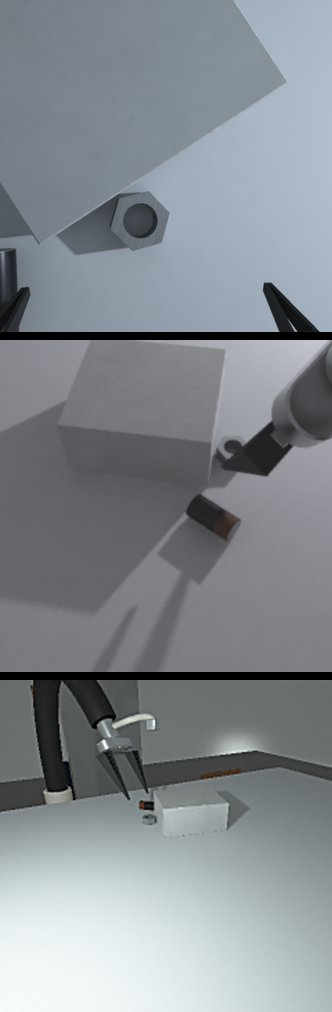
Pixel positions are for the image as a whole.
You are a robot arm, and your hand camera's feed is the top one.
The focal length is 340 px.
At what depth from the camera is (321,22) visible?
0.27 m

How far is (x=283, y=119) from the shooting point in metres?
0.25

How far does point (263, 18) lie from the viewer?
0.26m

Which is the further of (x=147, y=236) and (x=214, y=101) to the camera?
(x=147, y=236)

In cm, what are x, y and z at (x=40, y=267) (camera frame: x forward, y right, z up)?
(20.5, -7.7, -6.3)

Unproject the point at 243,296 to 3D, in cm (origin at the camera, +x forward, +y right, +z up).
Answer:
(22.9, 5.1, -8.6)

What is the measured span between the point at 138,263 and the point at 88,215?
0.144 ft

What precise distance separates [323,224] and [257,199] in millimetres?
53

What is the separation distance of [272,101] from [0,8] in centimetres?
18.4

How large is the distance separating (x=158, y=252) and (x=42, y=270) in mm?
73

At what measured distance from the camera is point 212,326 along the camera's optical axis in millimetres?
223

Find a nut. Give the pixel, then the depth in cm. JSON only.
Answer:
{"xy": [155, 228], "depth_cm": 20.7}

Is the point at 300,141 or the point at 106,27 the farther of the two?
the point at 300,141

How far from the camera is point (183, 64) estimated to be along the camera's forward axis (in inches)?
6.37

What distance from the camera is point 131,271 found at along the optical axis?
0.22 meters

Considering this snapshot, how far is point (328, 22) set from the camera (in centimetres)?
26.8

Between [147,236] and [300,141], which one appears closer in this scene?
[147,236]

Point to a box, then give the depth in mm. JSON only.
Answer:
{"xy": [90, 91], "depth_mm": 151}

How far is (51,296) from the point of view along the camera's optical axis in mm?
204
